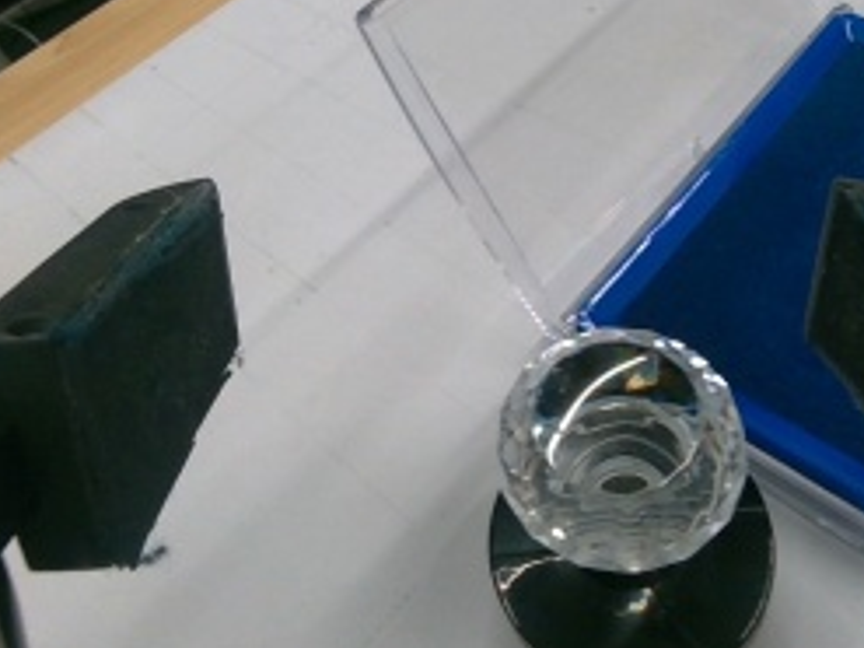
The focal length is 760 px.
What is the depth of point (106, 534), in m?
0.07
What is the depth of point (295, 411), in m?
0.20
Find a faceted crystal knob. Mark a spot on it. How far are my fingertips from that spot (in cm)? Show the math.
Where the fingertips would meet: at (517, 241), depth ≈ 10.8 cm
Faceted crystal knob: at (589, 397), depth ≈ 10.9 cm
Ahead = object depth − fingertip depth = 10.9 − 10.8 = 0.1 cm
Right of the fingertips ≈ 1.0 cm
Down from the fingertips ≈ 2.2 cm
Straight-line distance = √(ahead² + right² + down²) = √(0.1² + 1.0² + 2.2²) = 2.4 cm
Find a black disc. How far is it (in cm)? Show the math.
Position in the image: (648, 632)
Edge pixels: (500, 599), (772, 580)
Span in the image = √((772 − 500)² + (599 − 580)²) = 273 px
Physical span ≈ 4.8 cm
Depth = focal length × physical span / span in the image = 760 × 4.8 / 273 = 13.4 cm
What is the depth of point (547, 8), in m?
0.17
